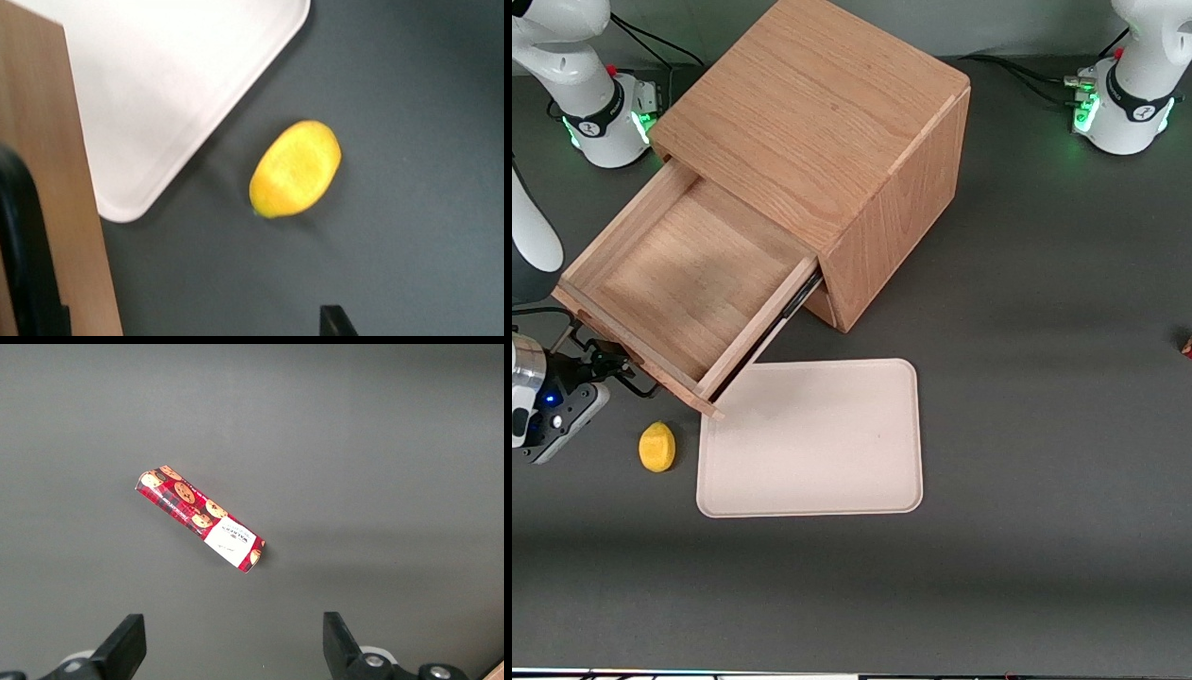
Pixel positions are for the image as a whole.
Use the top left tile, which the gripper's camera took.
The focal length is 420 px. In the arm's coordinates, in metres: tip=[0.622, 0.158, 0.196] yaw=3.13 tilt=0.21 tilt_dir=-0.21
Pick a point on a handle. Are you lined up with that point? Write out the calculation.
Handle: pixel (20, 223)
Spot straight below the gripper: (254, 215)
Offset right in the picture ≈ -0.032 m
Offset up in the picture ≈ 0.044 m
Picture right, in the arm's axes = (cos(yaw), sin(yaw)) = (cos(3.13), sin(3.13)) = (-1.000, 0.012)
Picture up, in the arm's axes = (-sin(yaw), cos(yaw)) = (-0.012, -1.000)
Move = offset right * picture right + offset up * picture up = -0.032 * (-1.000, 0.012) + 0.044 * (-0.012, -1.000) = (0.031, -0.044) m
New position = tip + move = (0.622, 0.158) + (0.031, -0.044) = (0.653, 0.114) m
Distance to move = sqrt(0.031^2 + (-0.044)^2) = 0.054 m
Lined up (within 0.02 m)? 0.054 >= 0.02, so no
